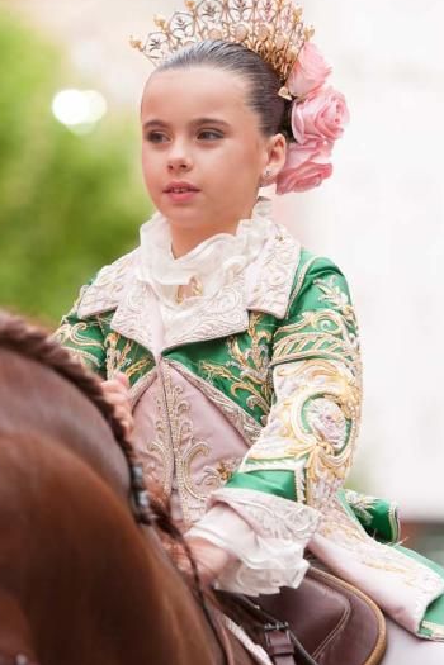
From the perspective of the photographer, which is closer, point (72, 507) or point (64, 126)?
point (72, 507)

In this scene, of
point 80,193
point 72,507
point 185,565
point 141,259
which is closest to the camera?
point 72,507

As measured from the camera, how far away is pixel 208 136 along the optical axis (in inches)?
252

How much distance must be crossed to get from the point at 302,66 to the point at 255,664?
1650mm

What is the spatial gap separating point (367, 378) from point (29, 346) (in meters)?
39.8

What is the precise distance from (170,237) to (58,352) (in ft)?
5.95

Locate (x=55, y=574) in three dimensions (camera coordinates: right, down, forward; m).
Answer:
(-0.22, 0.32, 4.51)

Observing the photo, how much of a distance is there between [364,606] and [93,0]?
35800mm

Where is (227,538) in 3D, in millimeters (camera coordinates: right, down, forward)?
(9, 335, 5534)

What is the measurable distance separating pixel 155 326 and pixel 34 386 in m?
1.69

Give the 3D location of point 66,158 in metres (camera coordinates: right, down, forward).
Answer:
(-1.44, -1.61, 31.57)

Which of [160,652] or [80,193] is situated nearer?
[160,652]

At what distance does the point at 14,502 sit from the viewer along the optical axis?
437cm

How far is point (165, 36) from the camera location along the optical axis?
6.90 metres

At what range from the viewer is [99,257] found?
3091 centimetres

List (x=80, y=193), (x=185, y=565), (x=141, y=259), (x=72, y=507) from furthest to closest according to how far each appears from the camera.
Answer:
(x=80, y=193)
(x=141, y=259)
(x=185, y=565)
(x=72, y=507)

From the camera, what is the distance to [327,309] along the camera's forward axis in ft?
20.6

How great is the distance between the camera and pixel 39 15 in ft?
136

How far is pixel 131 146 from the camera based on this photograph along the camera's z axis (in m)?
32.6

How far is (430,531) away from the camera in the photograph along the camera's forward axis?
44.0 metres

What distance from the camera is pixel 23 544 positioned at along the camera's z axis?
14.4 ft

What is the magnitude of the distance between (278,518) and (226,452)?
568mm

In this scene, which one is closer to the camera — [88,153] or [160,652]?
[160,652]
